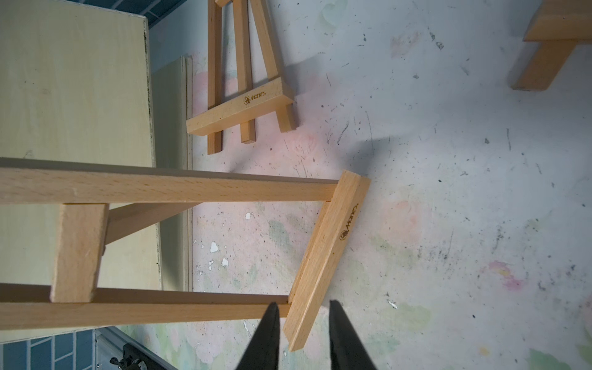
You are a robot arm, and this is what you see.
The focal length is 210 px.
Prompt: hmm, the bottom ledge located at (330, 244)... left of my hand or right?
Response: Should be right.

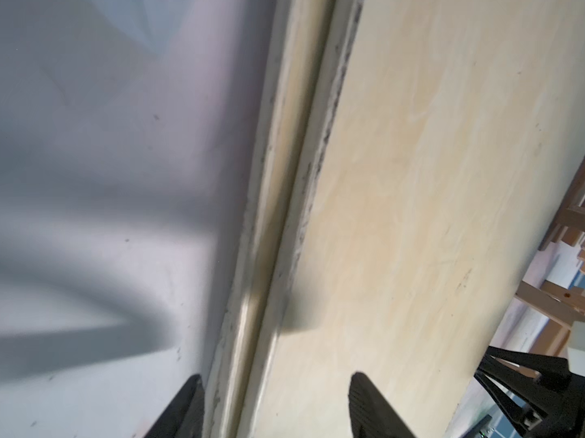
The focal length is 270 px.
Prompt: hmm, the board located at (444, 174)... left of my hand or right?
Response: Should be right.

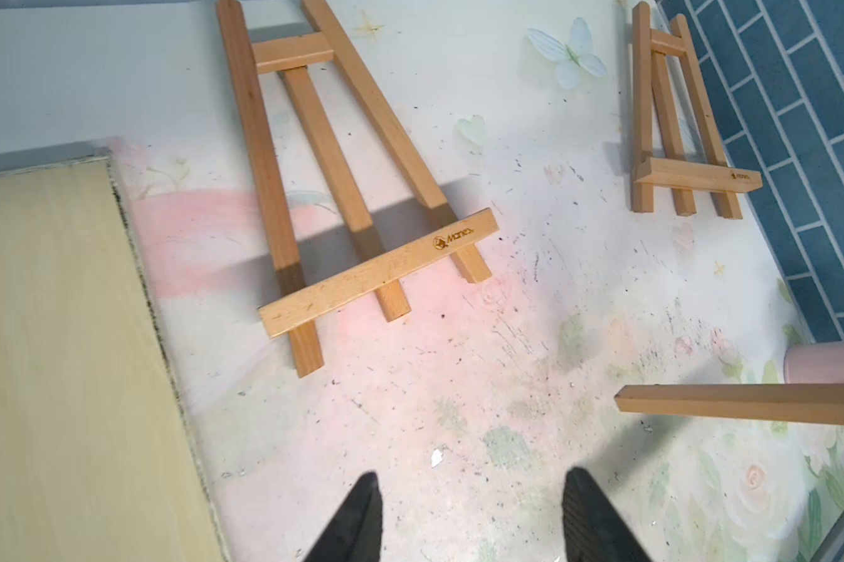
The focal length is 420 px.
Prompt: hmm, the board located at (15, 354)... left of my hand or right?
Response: Should be left.

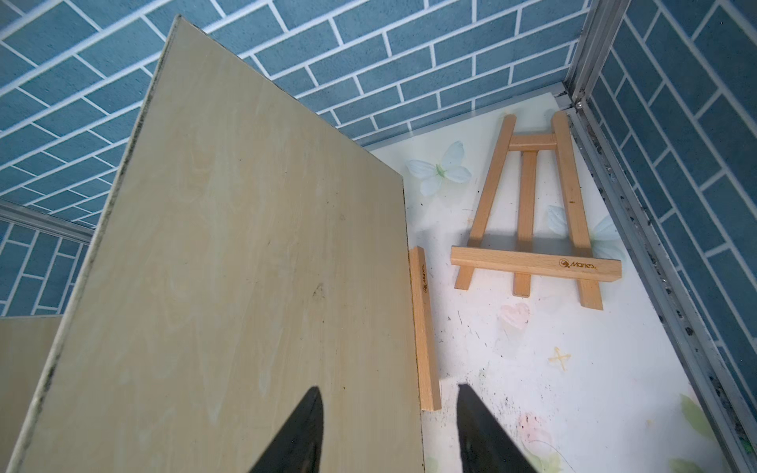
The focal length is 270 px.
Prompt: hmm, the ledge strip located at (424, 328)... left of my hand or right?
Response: Should be right.

